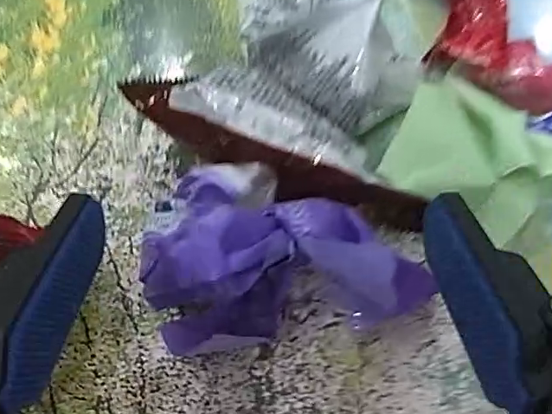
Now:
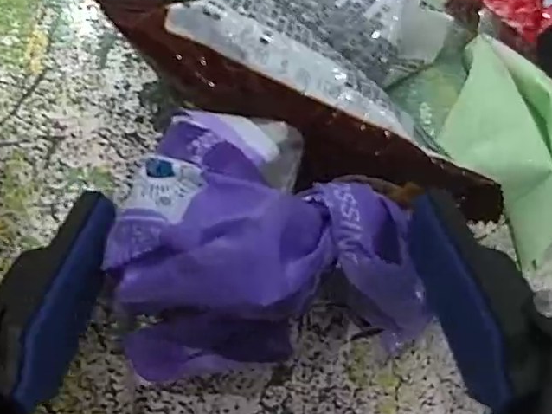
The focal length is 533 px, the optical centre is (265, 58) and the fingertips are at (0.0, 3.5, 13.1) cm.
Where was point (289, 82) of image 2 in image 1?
[257, 137]
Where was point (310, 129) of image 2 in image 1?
[279, 169]
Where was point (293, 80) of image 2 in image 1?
[260, 135]
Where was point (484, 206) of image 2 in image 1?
[412, 220]
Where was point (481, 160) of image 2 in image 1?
[420, 181]
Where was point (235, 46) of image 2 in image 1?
[218, 114]
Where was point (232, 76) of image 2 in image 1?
[219, 136]
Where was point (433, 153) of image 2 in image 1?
[373, 180]
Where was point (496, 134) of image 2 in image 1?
[433, 160]
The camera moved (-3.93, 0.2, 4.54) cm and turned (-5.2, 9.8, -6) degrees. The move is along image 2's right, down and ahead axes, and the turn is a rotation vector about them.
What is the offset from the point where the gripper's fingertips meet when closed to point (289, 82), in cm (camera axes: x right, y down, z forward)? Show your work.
Match in image 1: (257, 137)
Lens distortion: small
Without the rotation = (257, 137) rotated by (5.2, -9.8, 6) degrees = (159, 83)
Shift in x = 159 - 289 = -130 px
Pixels from centre = 159 - 265 = -106 px
Depth = (focal length · move right - pixels from centre · move ahead) / shift = (533 · (-3.93) - (-106) · 4.54) / (-130) = (-2094.69 - (-481.24)) / (-130) = -1613.45 / (-130) = 12.4 cm
Right of the camera = (x - centre x) · depth / focal length = (289 - 265) · 12.4 / 533 = 0.6 cm
Down from the camera = (y - centre y) · depth / focal length = (82 - 58) · 12.4 / 533 = 0.6 cm
From the fingertips = (right, down, depth) - fingertips = (0.6, 0.6, 12.4) - (0.0, 3.5, 13.1) = (0.6, -2.9, -0.7) cm
Between the fingers? no
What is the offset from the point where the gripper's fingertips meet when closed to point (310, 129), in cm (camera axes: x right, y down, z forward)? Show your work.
Match in image 1: (279, 169)
Lens distortion: small
Without the rotation = (279, 169) rotated by (5.2, -9.8, 6) degrees = (179, 116)
Shift in x = 179 - 310 = -131 px
Pixels from centre = 179 - 265 = -86 px
Depth = (focal length · move right - pixels from centre · move ahead) / shift = (533 · (-3.93) - (-86) · 4.54) / (-131) = (-2094.69 - (-390.44)) / (-131) = -1704.25 / (-131) = 13.0 cm
Right of the camera = (x - centre x) · depth / focal length = (310 - 265) · 13.0 / 533 = 1.1 cm
Down from the camera = (y - centre y) · depth / focal length = (129 - 58) · 13.0 / 533 = 1.7 cm
From the fingertips = (right, down, depth) - fingertips = (1.1, 1.7, 13.0) - (0.0, 3.5, 13.1) = (1.1, -1.8, -0.1) cm
Between the fingers? maybe
